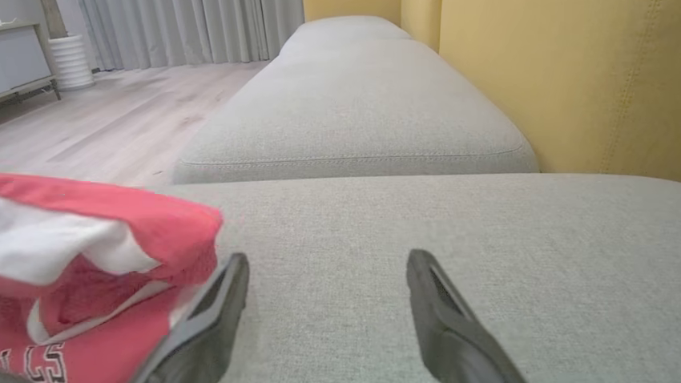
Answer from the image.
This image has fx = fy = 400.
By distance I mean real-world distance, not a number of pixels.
spatial distance the spot at pixel [246, 37] to the spot at pixel [66, 252]: 371 centimeters.
spatial distance the spot at pixel [661, 380] to the spot at pixel [312, 70]: 88 centimeters.
spatial distance the spot at pixel [118, 19] to the spot at pixel [212, 308]: 420 centimeters.
the spot at pixel [66, 252] distance from lens: 16 centimeters.
nearer to lens (the spot at pixel [118, 19] / the spot at pixel [129, 133]): The spot at pixel [129, 133].
the spot at pixel [661, 380] observed depth: 18 centimeters.
the spot at pixel [212, 308] camera depth: 9 centimeters.
viewer distance to the spot at pixel [246, 37]: 354 centimeters.
